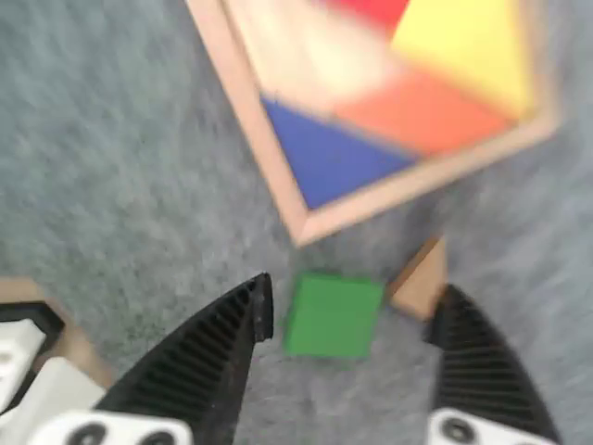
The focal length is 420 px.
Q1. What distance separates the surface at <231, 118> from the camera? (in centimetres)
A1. 15.3

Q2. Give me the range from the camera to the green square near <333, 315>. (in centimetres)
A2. 17.7

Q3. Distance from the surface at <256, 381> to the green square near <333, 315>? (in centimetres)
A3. 4.8

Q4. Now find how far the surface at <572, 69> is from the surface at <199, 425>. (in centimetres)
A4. 19.0

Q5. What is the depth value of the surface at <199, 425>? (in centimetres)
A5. 7.8

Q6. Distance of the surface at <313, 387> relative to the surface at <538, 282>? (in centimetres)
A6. 11.8

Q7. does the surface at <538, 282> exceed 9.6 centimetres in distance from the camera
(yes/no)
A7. Yes.

